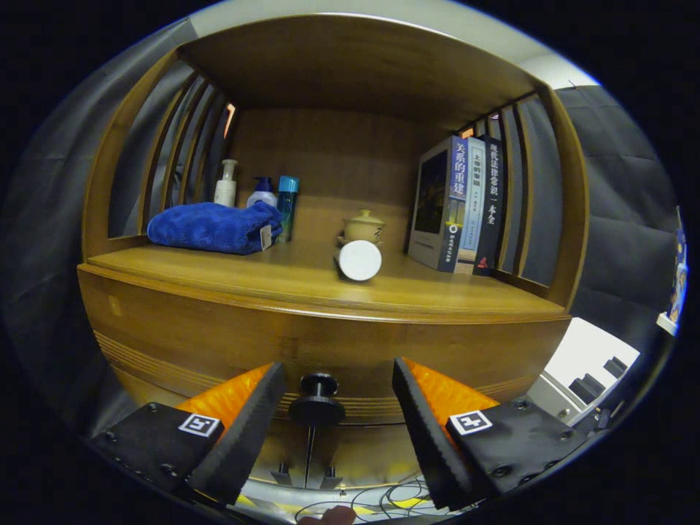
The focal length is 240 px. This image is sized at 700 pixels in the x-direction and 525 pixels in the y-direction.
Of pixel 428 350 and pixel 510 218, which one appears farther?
pixel 510 218

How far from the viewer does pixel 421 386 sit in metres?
0.109

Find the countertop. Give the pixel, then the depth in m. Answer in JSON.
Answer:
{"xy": [275, 281], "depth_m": 0.182}

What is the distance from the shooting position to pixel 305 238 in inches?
20.81

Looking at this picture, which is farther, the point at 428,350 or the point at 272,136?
the point at 272,136

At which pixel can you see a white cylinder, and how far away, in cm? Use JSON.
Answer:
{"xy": [359, 260], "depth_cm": 21.7}

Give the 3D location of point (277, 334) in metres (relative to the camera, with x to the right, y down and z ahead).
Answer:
(-0.047, 0.054, 0.145)

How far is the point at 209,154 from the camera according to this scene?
1.279 ft

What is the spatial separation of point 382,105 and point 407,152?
0.145m

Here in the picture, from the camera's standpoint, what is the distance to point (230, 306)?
0.460 feet

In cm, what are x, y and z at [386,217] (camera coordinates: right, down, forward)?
(8.4, -11.8, 53.3)

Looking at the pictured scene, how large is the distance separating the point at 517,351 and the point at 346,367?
0.536 ft

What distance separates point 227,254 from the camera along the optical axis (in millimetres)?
262

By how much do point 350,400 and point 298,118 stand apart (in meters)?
0.595

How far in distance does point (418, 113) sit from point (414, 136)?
0.072 meters

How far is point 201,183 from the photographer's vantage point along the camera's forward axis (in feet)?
1.283

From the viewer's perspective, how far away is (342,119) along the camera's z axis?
0.457 m

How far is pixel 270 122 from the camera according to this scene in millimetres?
444

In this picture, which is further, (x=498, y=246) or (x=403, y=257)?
(x=403, y=257)
